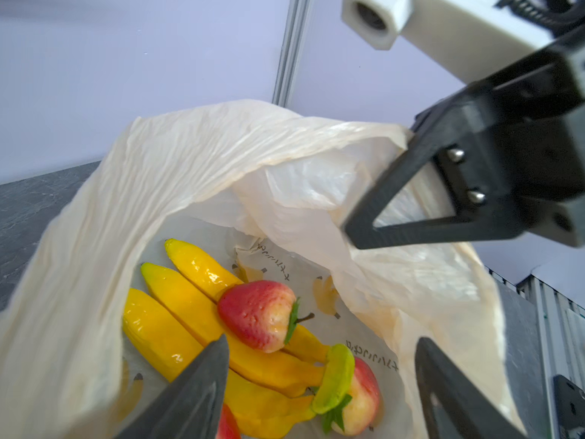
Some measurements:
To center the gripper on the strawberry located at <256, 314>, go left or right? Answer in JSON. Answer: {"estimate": "left"}
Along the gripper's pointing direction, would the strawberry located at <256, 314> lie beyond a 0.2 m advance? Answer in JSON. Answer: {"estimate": false}
